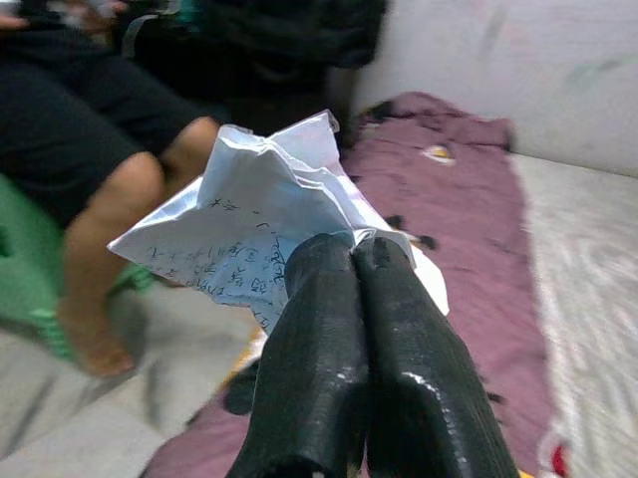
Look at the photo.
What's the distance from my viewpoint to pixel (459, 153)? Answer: 1.13 meters
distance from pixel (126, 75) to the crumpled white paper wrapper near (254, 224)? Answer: 0.92 meters
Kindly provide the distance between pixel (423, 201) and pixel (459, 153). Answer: 0.32 meters
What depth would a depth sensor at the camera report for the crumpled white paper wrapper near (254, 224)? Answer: 0.11 meters
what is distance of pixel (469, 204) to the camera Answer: 0.91 meters
